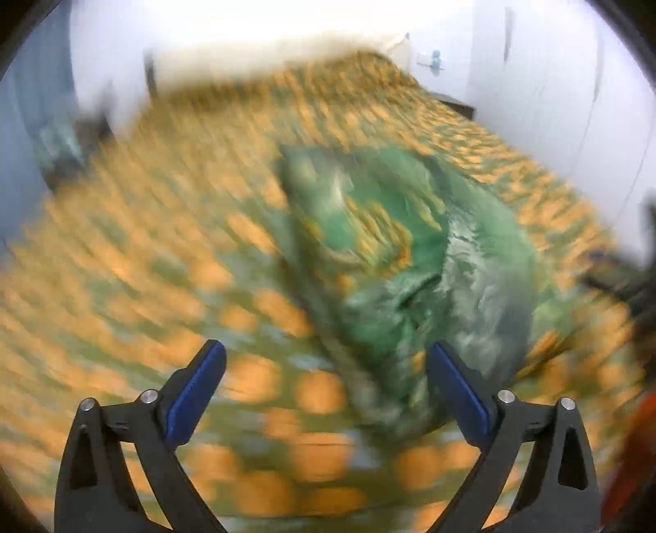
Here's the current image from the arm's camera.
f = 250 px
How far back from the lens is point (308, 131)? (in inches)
Its depth is about 24.9 in.
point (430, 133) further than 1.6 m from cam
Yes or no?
No.
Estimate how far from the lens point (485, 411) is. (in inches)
2.4 in.
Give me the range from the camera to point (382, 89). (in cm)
Around 112.6 cm.
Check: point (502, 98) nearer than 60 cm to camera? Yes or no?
No.
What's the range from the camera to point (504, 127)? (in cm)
About 117.8 cm.
